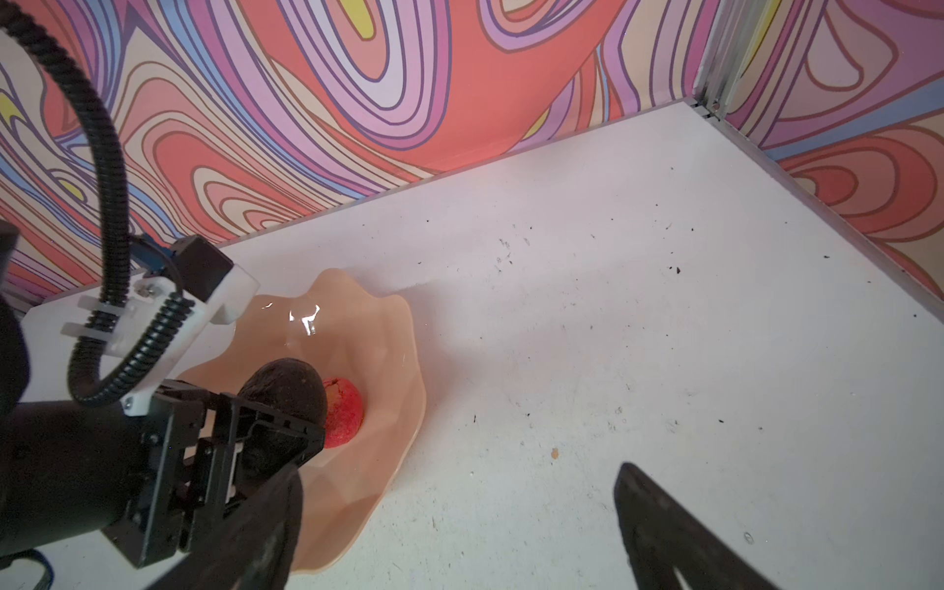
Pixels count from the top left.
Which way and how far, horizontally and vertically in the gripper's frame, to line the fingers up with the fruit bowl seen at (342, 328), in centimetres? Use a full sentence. To line the gripper up with the fruit bowl seen at (342, 328) in its own frame, it should move 12.2 cm left and 11.1 cm down.
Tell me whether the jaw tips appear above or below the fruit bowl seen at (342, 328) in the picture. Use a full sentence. The jaw tips appear below the fruit bowl seen at (342, 328) in the picture.
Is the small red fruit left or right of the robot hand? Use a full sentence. The side of the gripper that the small red fruit is on is the left.
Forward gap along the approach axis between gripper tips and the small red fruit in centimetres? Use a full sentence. Measured along the approach axis, the fingertips are short of the small red fruit by 16.8 cm.
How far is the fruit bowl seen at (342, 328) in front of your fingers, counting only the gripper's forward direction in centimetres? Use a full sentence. Depth-wise, along the approach, the fruit bowl lies in front of the fingers by 25.0 cm.
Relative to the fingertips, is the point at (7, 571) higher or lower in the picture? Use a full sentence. The point at (7, 571) is lower in the picture.
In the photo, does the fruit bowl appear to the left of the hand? yes
